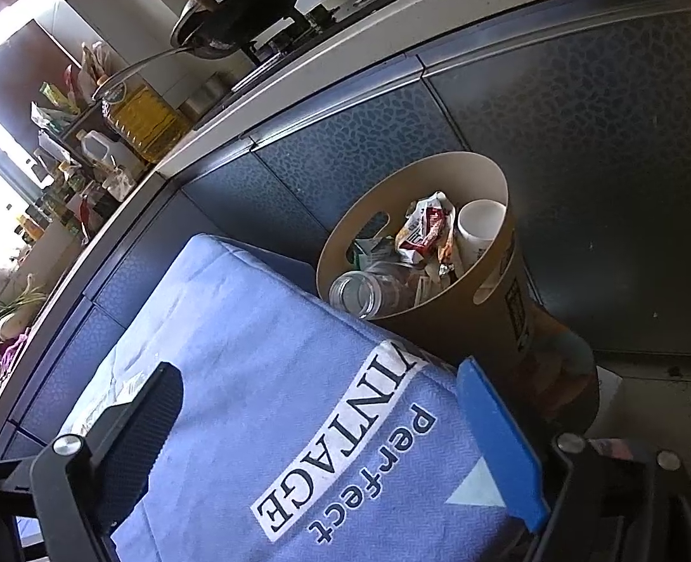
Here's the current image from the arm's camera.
[request] Let me know the depth of pixel x=190, y=401. Tell me briefly.
[reply] Around 13.0 inches.
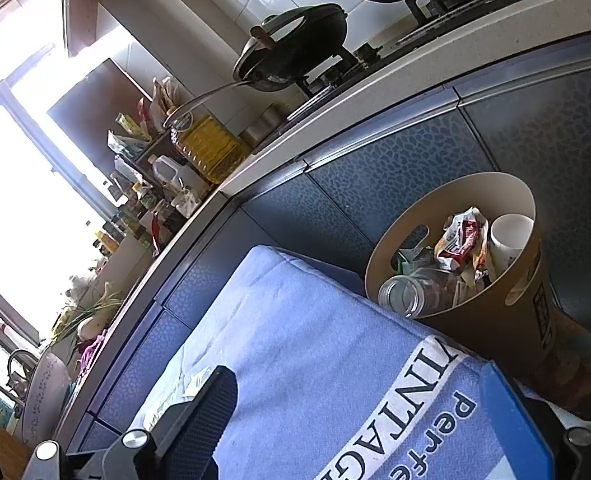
[request] Let me know the depth of pixel x=215, y=26. Tell me briefly.
[reply] Around 44.0 inches.
